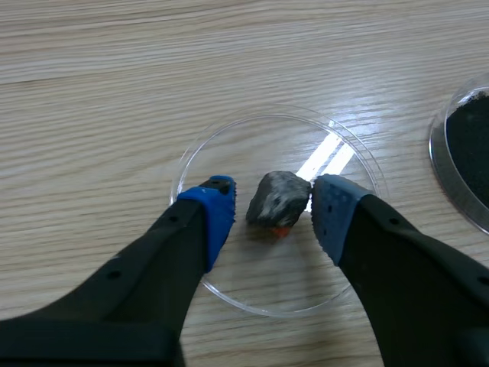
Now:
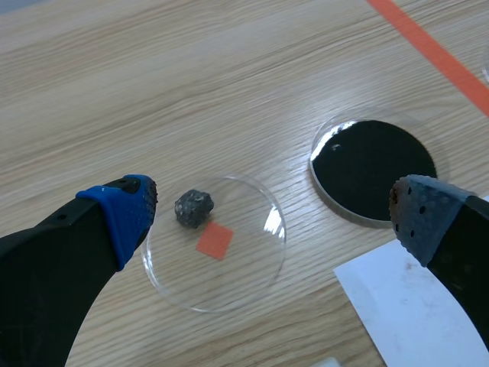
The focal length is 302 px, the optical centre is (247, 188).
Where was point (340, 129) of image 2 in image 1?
[482, 95]
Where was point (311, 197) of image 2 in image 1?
[424, 179]
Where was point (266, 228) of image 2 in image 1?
hidden
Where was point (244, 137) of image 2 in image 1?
[341, 72]
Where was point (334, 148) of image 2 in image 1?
[469, 120]
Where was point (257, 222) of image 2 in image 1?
hidden
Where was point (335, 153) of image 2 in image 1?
[470, 126]
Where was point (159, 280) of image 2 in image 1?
hidden
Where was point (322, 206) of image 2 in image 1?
[438, 195]
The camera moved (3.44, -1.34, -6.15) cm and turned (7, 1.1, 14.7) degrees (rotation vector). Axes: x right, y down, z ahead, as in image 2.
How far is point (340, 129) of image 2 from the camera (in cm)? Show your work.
Match in image 1: (482, 95)
Lens distortion: small
With the camera's turn undone = (482, 95) rotated by (-7, -1.1, -14.7) degrees = (439, 83)
Shift in x = 439 − 340 = 99 px
Pixels from centre = 439 − 247 = 192 px
Depth = (focal length × move right − pixels from centre × move ahead) ÷ shift = (302 × 3.44 − 192 × (-6.15)) ÷ 99 = (1038.88 − (-1180.8)) ÷ 99 = 2219.68 ÷ 99 = 22.4 cm
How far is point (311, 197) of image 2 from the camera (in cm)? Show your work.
Match in image 1: (424, 179)
Lens distortion: small
With the camera's turn undone = (424, 179) rotated by (-7, -1.1, -14.7) degrees = (412, 172)
Shift in x = 412 − 311 = 101 px
Pixels from centre = 412 − 247 = 165 px
Depth = (focal length × move right − pixels from centre × move ahead) ÷ shift = (302 × 3.44 − 165 × (-6.15)) ÷ 101 = (1038.88 − (-1014.75)) ÷ 101 = 2053.63 ÷ 101 = 20.3 cm
